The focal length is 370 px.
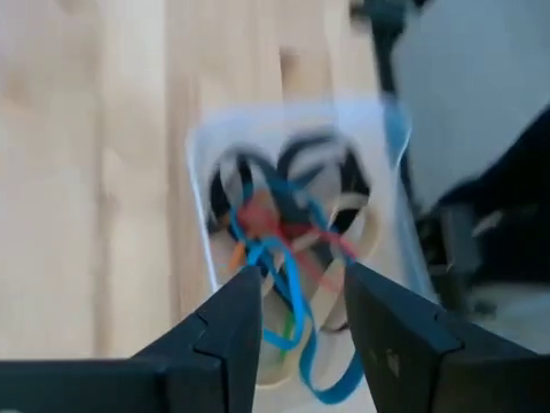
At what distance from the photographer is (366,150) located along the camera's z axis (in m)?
0.305

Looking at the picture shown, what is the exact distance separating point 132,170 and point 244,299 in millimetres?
197

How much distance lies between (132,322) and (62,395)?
21.3cm

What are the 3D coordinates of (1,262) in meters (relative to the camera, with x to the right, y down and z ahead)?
(-0.164, 0.033, 0.216)

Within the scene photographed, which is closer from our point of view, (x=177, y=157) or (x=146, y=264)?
(x=146, y=264)

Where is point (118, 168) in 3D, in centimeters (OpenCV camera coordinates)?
(-10.5, -2.6, 24.7)

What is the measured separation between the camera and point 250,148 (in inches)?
10.41

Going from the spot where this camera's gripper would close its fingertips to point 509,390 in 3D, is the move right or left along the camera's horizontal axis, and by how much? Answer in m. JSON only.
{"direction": "right", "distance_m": 0.020}

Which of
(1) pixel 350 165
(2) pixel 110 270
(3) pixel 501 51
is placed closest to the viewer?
(2) pixel 110 270

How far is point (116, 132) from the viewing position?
252 mm

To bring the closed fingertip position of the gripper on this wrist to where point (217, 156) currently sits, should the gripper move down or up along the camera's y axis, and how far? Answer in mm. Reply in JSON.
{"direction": "up", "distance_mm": 56}

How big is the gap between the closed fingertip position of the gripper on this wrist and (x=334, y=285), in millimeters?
141

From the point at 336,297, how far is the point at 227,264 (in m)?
0.076

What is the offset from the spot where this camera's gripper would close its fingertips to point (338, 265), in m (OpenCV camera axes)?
(0.034, 0.019, 0.136)

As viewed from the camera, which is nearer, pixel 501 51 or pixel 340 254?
pixel 340 254

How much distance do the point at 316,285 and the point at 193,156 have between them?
0.124 m

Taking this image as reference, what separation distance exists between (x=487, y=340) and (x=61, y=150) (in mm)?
257

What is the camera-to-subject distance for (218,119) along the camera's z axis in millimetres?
275

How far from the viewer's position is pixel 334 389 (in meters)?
0.233

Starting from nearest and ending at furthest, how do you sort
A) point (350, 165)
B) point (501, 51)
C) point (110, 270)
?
point (110, 270) < point (350, 165) < point (501, 51)

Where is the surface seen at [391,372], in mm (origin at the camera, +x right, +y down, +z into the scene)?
(24, 34, 76)

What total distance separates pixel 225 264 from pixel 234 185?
5.4cm

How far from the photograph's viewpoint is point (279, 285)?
0.236m

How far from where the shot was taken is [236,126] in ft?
0.912

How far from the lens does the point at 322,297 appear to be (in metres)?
0.242

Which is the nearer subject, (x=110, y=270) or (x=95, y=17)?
(x=110, y=270)

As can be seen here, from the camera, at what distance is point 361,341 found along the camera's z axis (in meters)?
0.092
